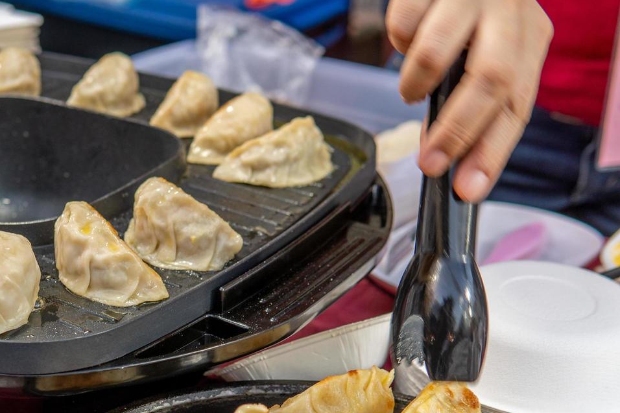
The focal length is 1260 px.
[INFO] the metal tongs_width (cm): 4.1
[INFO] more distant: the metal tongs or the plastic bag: plastic bag
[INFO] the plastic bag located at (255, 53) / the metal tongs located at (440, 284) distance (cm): 82.1
